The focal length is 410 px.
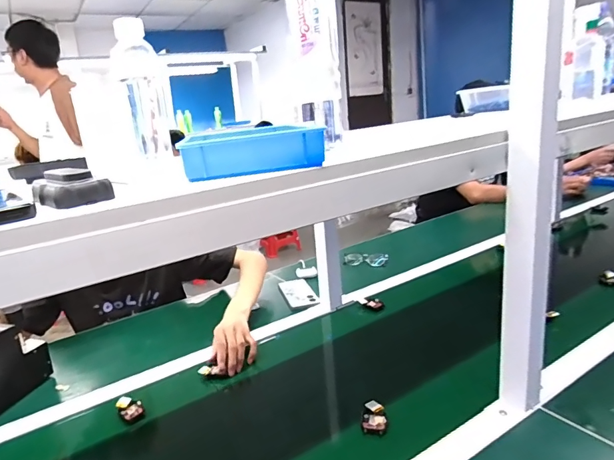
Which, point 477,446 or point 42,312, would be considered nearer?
point 477,446

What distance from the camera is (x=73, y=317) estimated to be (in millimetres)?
1069

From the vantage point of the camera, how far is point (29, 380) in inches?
28.88

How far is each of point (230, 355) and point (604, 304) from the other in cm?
101.3

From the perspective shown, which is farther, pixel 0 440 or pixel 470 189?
pixel 470 189

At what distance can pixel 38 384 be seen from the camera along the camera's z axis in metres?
0.750

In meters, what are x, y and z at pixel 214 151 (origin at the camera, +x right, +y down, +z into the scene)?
(-0.091, -0.076, 0.385)

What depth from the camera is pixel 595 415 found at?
0.703 meters

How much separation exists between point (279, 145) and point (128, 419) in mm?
557

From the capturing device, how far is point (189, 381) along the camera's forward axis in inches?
30.59

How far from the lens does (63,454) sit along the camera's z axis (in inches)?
34.58

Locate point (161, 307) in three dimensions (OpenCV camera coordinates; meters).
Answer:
(-0.427, 0.227, 1.151)

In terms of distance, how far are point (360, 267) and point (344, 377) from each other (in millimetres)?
388

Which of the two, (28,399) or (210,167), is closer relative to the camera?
(210,167)

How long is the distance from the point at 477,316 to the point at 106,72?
1.884m

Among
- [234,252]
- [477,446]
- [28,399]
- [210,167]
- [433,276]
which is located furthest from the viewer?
[234,252]

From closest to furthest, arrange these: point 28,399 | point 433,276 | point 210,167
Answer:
point 210,167, point 28,399, point 433,276

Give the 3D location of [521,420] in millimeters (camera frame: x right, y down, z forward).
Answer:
(314, 285, 677)

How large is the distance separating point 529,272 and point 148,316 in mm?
914

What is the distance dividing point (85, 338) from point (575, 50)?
4.691 feet

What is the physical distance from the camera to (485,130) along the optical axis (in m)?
0.632

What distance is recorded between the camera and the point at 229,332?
2.742ft

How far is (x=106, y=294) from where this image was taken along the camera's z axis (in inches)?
42.32
